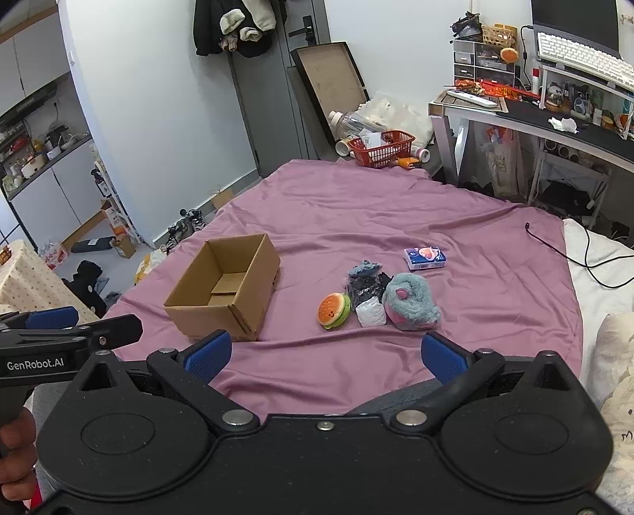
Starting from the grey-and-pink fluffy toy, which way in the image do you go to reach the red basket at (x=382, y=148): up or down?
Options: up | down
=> up
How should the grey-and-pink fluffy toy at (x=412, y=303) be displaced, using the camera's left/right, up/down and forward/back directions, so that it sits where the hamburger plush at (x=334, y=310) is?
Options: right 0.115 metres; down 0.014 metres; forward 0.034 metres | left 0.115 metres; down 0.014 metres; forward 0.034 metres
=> left 0.115 metres; down 0.014 metres; forward 0.034 metres
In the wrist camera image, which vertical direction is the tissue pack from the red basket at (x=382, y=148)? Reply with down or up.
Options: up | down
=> down
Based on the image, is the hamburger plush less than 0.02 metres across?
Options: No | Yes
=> No
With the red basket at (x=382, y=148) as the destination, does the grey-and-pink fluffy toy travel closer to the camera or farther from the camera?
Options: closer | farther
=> farther
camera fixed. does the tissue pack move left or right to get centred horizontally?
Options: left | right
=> left
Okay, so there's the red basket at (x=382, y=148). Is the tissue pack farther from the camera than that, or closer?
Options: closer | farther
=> closer
